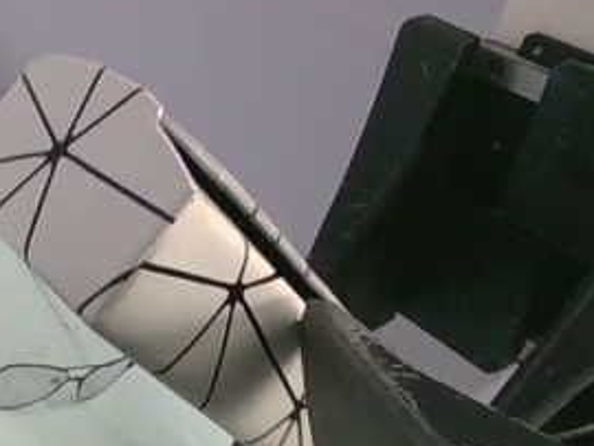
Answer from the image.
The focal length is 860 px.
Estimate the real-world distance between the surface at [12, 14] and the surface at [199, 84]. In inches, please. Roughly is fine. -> 8 inches.
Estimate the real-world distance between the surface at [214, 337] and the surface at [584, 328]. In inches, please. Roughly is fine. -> 5 inches.
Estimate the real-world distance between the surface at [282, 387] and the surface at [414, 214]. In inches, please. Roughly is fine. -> 5 inches.
